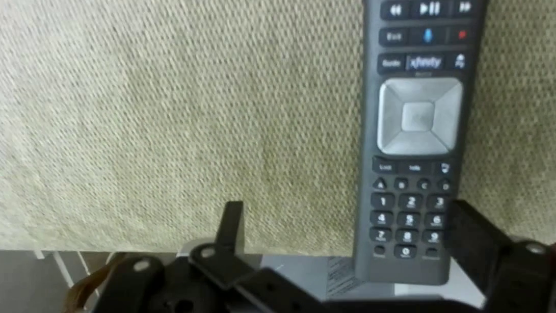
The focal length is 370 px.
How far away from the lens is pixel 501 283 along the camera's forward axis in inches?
3.62

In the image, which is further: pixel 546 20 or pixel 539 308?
pixel 546 20

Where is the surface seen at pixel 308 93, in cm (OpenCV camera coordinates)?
(1.5, -3.2, 19.1)

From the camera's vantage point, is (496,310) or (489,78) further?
(489,78)

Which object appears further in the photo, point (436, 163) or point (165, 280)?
point (436, 163)

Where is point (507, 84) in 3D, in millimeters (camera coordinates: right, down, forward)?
(109, -34, 180)

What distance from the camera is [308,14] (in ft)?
0.60

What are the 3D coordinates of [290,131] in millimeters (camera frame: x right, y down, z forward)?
(7, -13, 199)

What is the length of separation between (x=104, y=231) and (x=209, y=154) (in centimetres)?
11.3

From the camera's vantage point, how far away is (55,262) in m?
1.13

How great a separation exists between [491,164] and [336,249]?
0.11 m

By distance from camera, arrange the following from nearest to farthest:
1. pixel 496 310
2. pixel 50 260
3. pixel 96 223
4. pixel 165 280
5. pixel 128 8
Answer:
1. pixel 496 310
2. pixel 165 280
3. pixel 128 8
4. pixel 96 223
5. pixel 50 260

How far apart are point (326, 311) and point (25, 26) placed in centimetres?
23.3

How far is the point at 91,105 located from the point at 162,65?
5.1 centimetres

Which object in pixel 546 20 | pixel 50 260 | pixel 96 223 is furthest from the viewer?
pixel 50 260

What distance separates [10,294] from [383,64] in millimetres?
1247

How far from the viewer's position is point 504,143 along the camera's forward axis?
0.624 feet

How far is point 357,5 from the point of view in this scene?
0.18 meters

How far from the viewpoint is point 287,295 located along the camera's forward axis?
88mm

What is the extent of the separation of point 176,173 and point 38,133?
8.9cm

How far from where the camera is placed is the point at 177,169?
0.22m

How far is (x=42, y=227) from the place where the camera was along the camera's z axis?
10.64 inches

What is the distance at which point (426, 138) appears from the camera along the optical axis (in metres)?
0.18
